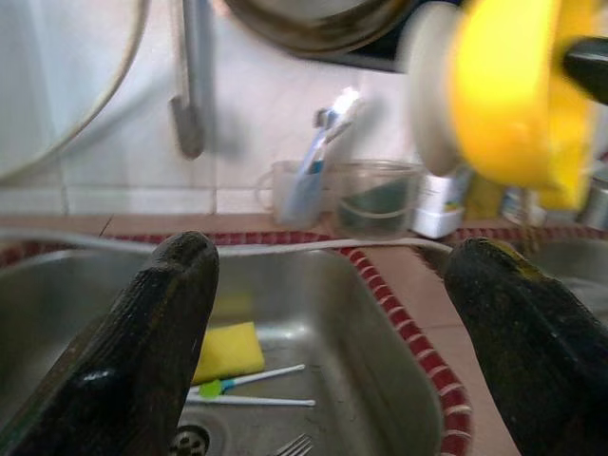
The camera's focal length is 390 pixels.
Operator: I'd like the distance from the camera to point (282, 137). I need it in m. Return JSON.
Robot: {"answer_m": 0.518}
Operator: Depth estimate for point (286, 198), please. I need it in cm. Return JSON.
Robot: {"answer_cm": 49.0}
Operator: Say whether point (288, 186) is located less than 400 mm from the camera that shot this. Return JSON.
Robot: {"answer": false}
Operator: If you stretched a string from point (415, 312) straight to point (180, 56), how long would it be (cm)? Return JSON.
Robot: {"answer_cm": 37.1}
